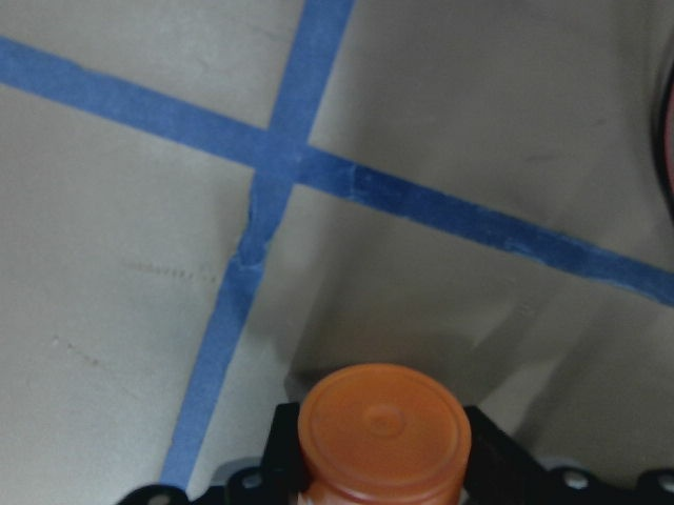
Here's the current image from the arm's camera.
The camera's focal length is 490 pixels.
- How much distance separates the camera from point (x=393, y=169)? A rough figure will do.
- The camera is 12 centimetres from point (x=393, y=169).
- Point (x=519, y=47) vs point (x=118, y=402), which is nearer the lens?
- Point (x=519, y=47) sits closer.
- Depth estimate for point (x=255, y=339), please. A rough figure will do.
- Depth: 15 centimetres.
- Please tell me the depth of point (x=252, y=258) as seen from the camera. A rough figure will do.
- Maybe 13 centimetres.
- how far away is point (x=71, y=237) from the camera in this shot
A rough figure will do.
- 13 centimetres, roughly.
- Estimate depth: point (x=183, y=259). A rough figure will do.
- It's about 13 centimetres away.
